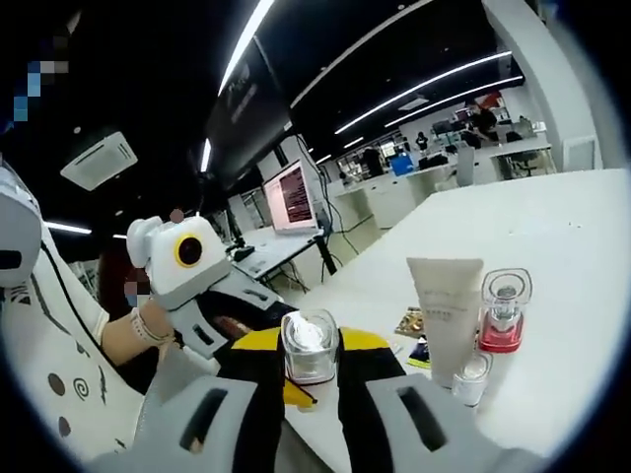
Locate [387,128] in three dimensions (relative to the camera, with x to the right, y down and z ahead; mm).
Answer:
(2001, -2881, 4749)

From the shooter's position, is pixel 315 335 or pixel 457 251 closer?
pixel 315 335

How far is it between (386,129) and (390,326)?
5681 millimetres

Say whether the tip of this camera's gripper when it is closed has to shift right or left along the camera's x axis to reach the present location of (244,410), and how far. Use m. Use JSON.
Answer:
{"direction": "left", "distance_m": 0.031}

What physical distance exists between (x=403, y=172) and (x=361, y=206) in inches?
51.40

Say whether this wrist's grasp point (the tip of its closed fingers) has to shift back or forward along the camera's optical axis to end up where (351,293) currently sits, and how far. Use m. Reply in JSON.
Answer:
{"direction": "forward", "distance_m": 0.331}

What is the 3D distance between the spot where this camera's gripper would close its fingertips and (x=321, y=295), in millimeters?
392

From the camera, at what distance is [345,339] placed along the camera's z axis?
0.301 feet

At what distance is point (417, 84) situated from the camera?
10.658 feet

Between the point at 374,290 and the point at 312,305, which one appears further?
the point at 312,305

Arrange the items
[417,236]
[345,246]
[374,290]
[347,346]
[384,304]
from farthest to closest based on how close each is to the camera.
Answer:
[345,246] > [417,236] > [374,290] > [384,304] > [347,346]

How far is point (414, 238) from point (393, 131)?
536.4 cm

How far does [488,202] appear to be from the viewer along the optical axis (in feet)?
1.739

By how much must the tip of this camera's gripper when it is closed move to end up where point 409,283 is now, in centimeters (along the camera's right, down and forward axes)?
(18.8, 4.0, 26.0)

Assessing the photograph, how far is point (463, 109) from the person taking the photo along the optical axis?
3083 millimetres

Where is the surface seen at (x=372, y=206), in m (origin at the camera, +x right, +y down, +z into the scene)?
(0.883, -0.454, 2.984)

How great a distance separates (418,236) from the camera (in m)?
0.576

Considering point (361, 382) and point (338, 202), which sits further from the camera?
point (338, 202)

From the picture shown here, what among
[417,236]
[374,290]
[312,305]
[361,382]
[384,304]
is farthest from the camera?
[417,236]

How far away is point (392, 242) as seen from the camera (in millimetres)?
628

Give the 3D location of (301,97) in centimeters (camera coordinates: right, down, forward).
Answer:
(-19.8, -245.9, 306.8)

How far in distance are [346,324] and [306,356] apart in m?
0.291

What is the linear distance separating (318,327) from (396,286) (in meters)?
0.347

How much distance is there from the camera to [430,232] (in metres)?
0.566

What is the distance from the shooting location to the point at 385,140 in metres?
4.774

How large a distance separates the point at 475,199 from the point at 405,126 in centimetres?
526.8

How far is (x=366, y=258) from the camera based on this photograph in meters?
0.607
